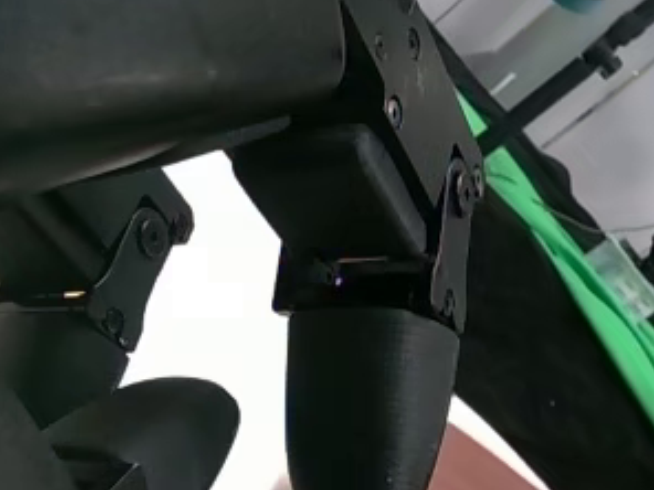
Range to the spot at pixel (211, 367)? roughly 15.1 in
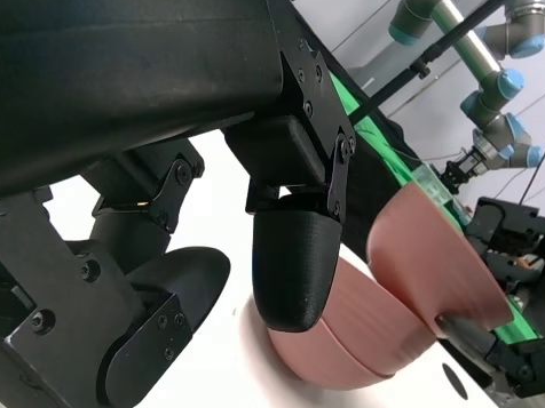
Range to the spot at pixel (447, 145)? roughly 80.8 in
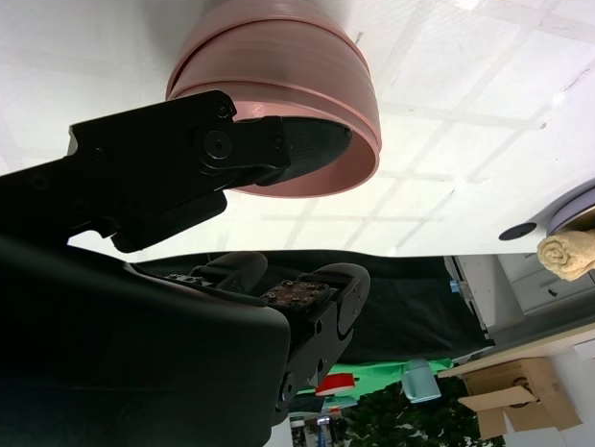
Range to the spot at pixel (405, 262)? roughly 39.3 in
